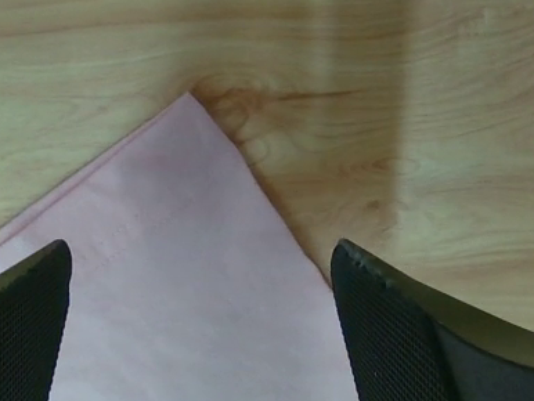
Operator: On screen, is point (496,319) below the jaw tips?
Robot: yes
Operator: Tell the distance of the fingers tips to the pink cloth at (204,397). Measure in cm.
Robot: 8.0
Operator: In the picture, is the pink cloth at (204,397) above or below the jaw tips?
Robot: below
